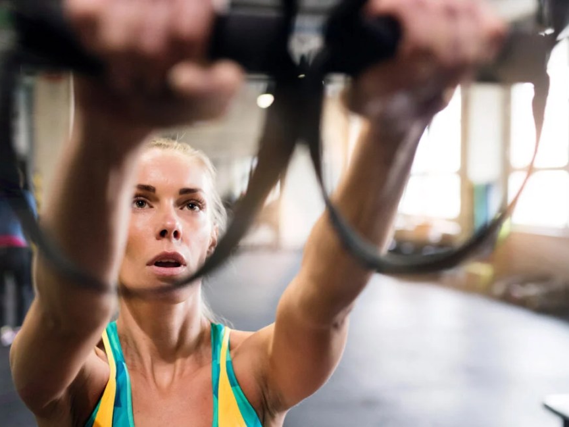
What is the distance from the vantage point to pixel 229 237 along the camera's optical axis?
0.47 meters

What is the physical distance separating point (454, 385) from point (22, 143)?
11.9 feet

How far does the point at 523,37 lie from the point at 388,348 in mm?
4148

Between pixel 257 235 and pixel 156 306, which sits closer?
pixel 257 235

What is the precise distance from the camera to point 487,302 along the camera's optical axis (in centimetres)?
608

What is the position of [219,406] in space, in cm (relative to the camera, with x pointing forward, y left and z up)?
(112, 14, -41)

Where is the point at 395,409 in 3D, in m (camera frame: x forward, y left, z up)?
(3.21, -0.69, -1.22)

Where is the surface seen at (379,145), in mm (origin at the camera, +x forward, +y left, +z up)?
(640, -118, 84)

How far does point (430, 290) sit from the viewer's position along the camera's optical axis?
22.5ft

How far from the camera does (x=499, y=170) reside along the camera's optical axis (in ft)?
22.9

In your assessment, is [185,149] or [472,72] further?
[185,149]

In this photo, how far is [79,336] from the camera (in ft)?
2.26

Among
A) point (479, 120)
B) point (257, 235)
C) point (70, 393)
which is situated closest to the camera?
point (257, 235)

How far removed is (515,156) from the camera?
597cm

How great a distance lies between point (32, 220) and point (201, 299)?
3.10 ft

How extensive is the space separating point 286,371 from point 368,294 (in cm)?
563

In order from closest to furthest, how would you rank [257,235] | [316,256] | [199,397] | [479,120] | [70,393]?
[257,235] < [316,256] < [70,393] < [199,397] < [479,120]

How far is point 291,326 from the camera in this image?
96cm

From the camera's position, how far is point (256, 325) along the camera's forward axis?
4904mm

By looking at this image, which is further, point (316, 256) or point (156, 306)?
point (156, 306)

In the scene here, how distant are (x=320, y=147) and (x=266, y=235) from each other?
967cm

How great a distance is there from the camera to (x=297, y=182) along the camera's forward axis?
1.01 metres

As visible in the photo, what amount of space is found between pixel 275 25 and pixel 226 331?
967mm
